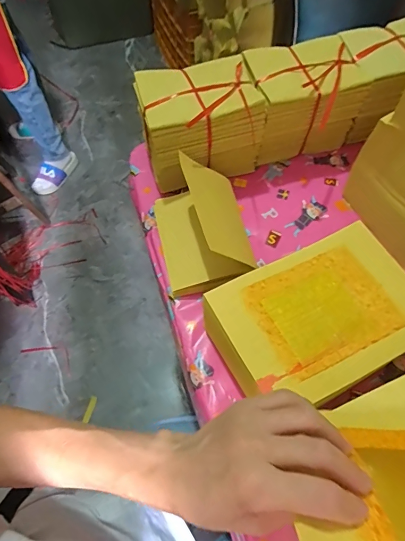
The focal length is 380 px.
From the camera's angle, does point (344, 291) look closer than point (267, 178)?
Yes

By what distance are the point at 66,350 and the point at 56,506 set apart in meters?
0.868

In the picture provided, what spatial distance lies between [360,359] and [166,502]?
0.253 metres

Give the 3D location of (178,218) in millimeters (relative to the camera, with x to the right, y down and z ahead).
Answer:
(-35, -77, 563)

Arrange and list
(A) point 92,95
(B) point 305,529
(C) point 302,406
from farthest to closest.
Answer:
1. (A) point 92,95
2. (C) point 302,406
3. (B) point 305,529

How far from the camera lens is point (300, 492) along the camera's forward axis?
0.701ft

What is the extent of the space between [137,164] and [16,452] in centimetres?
46.9

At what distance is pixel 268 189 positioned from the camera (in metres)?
0.611

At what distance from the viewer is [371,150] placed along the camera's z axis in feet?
1.673

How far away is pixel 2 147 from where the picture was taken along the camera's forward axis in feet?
5.293

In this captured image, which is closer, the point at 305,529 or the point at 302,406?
the point at 305,529

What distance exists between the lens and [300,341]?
416 mm

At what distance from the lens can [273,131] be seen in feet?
1.859

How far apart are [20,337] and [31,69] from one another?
93.8 cm

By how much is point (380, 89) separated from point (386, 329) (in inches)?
14.26

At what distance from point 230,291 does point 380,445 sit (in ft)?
0.700

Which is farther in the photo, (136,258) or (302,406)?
(136,258)

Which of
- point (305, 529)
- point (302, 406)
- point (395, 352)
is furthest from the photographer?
point (395, 352)

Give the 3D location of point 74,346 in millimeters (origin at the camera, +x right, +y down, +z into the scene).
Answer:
(-426, 254, 1266)

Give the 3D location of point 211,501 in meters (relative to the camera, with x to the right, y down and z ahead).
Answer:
(0.006, 0.142, 0.233)

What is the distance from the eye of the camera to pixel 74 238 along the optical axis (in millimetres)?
1504

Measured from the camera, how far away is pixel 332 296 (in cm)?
44.6

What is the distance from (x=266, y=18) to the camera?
1.176 m
